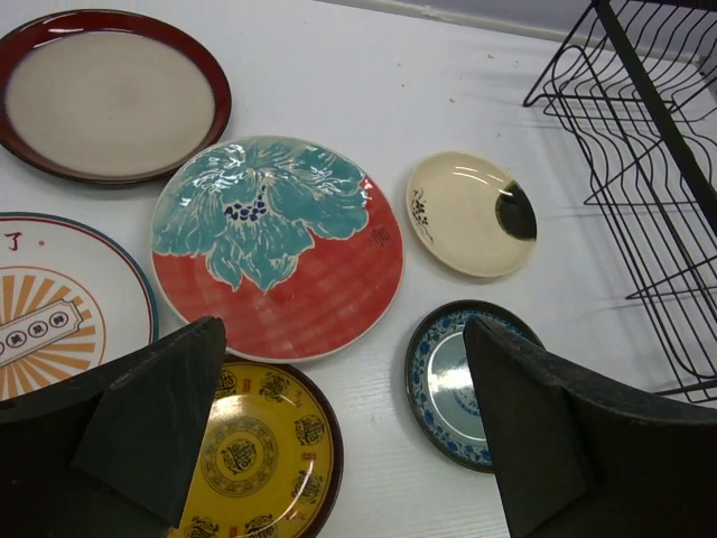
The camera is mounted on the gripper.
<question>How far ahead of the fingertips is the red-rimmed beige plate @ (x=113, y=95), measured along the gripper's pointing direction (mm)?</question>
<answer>300 mm</answer>
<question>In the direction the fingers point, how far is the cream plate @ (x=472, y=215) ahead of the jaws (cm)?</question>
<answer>26.4 cm</answer>
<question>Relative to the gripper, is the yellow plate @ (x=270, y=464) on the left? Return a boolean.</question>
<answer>true</answer>
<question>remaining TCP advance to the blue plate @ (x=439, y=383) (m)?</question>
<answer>0.087 m</answer>
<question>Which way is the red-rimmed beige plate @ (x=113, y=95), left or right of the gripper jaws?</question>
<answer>left</answer>
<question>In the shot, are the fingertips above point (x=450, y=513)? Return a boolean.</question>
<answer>true</answer>
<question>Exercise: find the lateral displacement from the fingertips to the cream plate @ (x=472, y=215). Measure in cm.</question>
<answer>12.5 cm right</answer>
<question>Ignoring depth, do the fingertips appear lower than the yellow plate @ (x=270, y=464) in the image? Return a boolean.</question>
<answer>false</answer>
